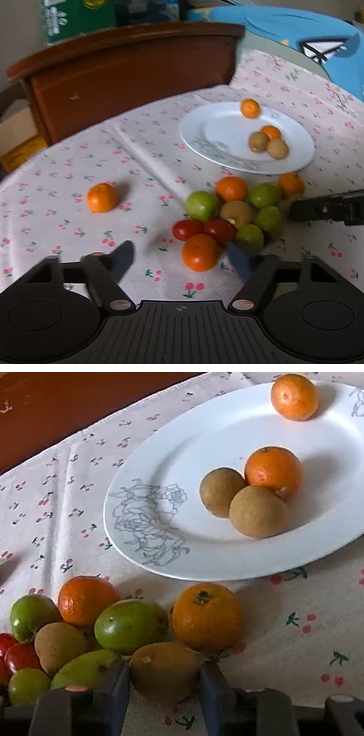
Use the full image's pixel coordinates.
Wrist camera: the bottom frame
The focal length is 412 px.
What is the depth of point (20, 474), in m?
0.42
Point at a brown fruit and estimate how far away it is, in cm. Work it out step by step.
Pixel: (164, 673)
Endpoints: (155, 703), (170, 642)
Apparent size = sqrt((170 - 155)^2 + (703 - 642)^2) = 63 px
Real size ≈ 2.3 cm
Depth = focal length * real size / apparent size = 412 * 2.3 / 63 = 15.0 cm
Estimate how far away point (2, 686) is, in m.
0.20
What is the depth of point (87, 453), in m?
0.38
